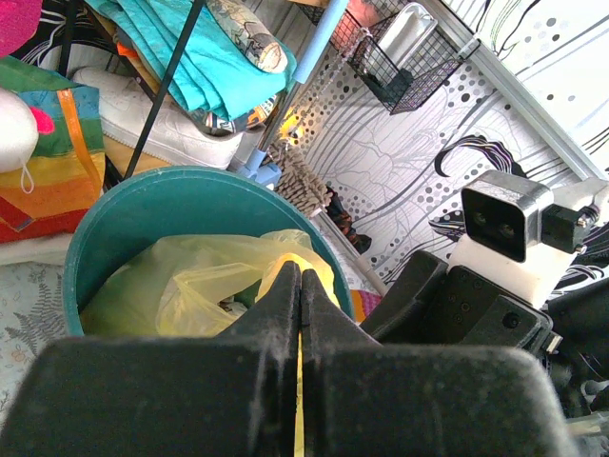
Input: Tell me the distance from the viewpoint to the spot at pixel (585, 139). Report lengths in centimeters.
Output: 61.2 cm
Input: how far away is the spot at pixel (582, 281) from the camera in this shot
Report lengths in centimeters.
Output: 68.0 cm
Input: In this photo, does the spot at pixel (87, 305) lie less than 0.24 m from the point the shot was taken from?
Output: nope
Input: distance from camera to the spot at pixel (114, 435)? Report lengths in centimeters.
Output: 3.0 cm
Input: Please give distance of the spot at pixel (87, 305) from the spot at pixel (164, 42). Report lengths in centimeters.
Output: 33.5 cm
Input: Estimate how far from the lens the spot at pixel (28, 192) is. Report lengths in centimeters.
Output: 47.3 cm
